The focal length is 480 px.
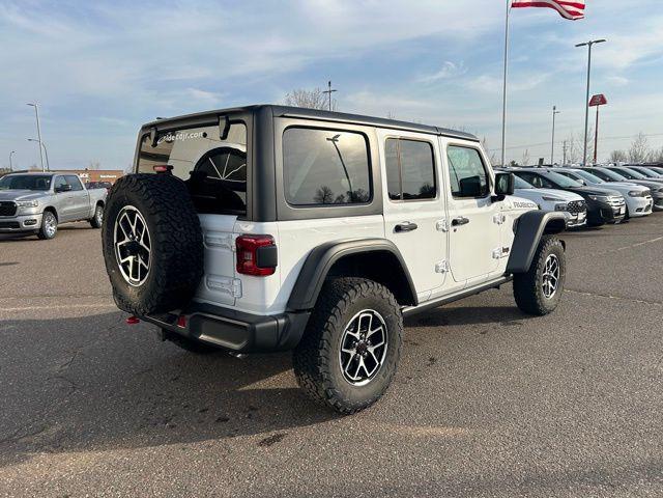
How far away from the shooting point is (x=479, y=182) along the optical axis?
445 centimetres

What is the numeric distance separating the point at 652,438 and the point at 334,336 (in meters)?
1.95

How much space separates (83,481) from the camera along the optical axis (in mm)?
2502

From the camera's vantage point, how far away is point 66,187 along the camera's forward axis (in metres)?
12.8

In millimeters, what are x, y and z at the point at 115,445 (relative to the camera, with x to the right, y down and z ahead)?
(-1287, 1170, 2844)

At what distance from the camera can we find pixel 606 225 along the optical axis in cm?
1356

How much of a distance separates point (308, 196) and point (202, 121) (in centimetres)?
89

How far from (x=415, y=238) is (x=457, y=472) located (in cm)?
168

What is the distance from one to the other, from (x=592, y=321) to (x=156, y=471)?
174 inches

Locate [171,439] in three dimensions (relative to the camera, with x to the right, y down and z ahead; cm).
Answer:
(-97, 116, 290)

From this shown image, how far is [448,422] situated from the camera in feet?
9.95

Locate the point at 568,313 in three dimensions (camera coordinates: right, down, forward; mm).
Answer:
(2611, 714, 5266)

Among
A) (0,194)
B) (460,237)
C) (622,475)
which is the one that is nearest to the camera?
(622,475)

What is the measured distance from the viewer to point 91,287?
22.2ft

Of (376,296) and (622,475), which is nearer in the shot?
(622,475)

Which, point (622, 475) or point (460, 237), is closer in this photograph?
point (622, 475)

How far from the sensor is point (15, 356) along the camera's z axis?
4238mm

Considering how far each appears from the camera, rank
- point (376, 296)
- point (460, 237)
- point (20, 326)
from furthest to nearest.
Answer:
point (20, 326)
point (460, 237)
point (376, 296)

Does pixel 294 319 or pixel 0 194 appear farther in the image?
pixel 0 194

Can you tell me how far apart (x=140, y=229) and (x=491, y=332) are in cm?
342

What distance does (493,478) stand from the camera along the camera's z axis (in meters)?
2.46

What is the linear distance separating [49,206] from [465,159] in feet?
36.3

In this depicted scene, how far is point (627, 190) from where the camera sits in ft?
44.8
